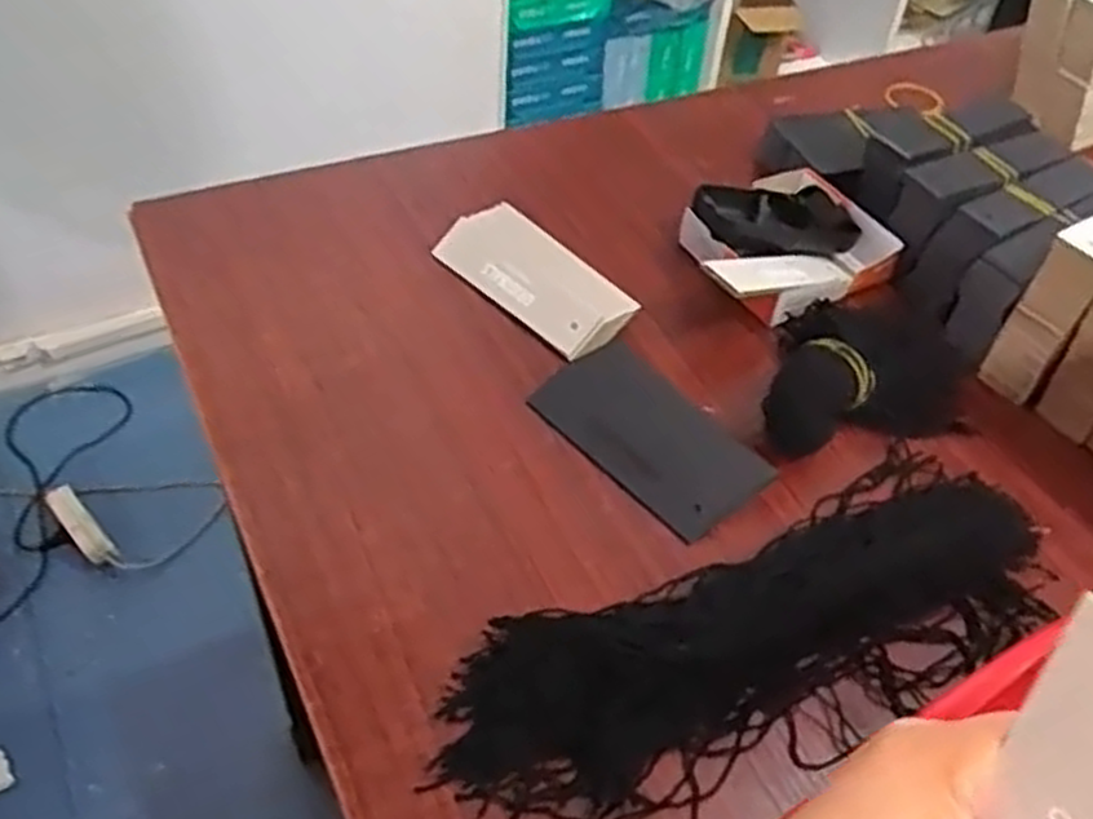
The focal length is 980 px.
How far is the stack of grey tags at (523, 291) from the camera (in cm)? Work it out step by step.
Opposite edges: (456, 220), (611, 340)
True size ≈ 12.5 cm
Size in pixels = √((611 - 456)² + (340 - 220)²) = 196 px
Depth = focal length · true size / size in pixels = 980 · 12.5 / 196 = 62.5 cm
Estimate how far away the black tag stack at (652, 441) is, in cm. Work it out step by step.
Opposite edges: (566, 364), (736, 510)
True size ≈ 12.7 cm
Size in pixels = √((736 - 566)² + (510 - 364)²) = 224 px
Depth = focal length · true size / size in pixels = 980 · 12.7 / 224 = 55.6 cm
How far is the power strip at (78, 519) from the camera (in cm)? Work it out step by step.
Opposite edges: (52, 488), (108, 563)
True size ≈ 12.9 cm
Size in pixels = √((108 - 52)² + (563 - 488)²) = 94 px
Depth = focal length · true size / size in pixels = 980 · 12.9 / 94 = 134.5 cm
